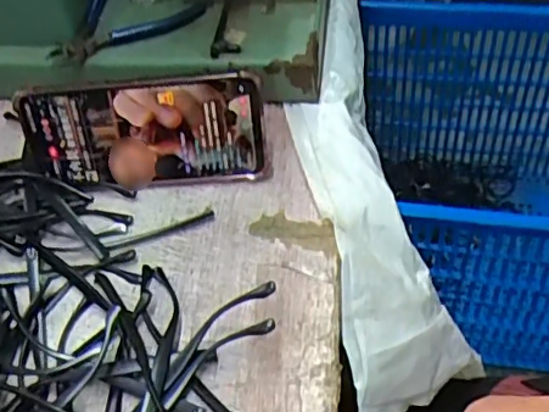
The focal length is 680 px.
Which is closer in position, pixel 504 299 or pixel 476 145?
pixel 504 299

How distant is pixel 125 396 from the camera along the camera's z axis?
0.388 m

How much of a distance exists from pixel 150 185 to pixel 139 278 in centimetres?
7.9

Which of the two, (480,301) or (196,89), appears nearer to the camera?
(196,89)

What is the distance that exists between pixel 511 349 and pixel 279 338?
82.9 cm

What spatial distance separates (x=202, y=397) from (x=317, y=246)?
12.8cm

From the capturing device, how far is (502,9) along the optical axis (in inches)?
46.04

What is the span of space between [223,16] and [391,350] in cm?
29.1

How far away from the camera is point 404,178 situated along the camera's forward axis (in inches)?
54.33

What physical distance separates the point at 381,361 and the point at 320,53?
0.800 ft

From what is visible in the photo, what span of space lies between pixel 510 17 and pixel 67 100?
38.24 inches

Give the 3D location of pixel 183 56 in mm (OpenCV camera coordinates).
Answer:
(-70, -115, 528)

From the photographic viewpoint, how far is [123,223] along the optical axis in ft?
1.551

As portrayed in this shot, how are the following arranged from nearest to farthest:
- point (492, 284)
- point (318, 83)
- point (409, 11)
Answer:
point (318, 83), point (492, 284), point (409, 11)

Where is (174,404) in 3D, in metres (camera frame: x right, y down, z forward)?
(-0.056, 0.111, 0.378)

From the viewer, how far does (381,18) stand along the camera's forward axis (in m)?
1.316

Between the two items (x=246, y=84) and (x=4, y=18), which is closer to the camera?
(x=246, y=84)

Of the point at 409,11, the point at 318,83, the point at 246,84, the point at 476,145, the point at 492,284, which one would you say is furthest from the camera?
the point at 476,145

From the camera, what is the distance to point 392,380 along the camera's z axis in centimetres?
44.3

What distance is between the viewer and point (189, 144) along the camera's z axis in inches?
18.66

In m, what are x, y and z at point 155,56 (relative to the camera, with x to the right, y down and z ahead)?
(-0.092, -0.115, 0.531)

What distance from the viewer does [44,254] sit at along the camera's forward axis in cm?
44.8

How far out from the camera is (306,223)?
46.4cm
